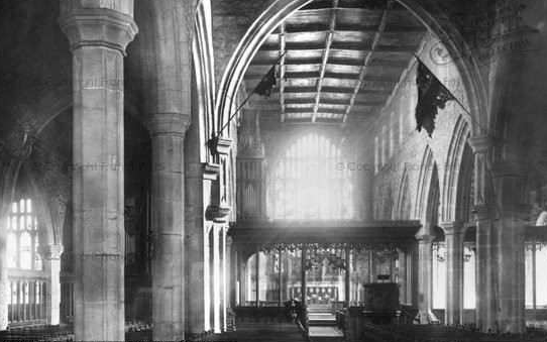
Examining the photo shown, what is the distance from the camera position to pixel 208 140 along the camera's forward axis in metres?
18.0

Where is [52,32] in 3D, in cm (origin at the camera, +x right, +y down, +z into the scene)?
(-458, -287, 1699)

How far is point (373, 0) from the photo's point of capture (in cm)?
2400

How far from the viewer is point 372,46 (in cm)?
2876

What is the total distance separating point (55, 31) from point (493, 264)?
1180 cm

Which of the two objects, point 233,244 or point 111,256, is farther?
point 233,244

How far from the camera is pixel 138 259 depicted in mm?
24931

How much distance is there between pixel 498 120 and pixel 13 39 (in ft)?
37.6

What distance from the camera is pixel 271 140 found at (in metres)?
42.8

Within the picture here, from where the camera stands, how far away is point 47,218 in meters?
24.6

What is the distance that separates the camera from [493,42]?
2029 centimetres

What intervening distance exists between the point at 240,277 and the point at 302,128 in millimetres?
13092

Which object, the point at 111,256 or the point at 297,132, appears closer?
the point at 111,256

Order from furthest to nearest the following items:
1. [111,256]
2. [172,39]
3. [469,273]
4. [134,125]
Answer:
[469,273] > [134,125] > [172,39] > [111,256]

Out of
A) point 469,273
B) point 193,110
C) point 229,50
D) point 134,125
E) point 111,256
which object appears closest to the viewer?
point 111,256

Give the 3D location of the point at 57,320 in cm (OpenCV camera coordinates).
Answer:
(-660, 456, 2498)

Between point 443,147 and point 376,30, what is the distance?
441 cm

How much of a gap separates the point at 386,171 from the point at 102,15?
99.7 ft

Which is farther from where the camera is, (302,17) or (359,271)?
(359,271)

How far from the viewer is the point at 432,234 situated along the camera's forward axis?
29447 mm

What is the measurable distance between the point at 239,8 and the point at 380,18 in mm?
7092

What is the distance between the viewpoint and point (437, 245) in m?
31.0

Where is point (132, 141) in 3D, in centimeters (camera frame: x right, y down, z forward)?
(-415, -86, 2414)
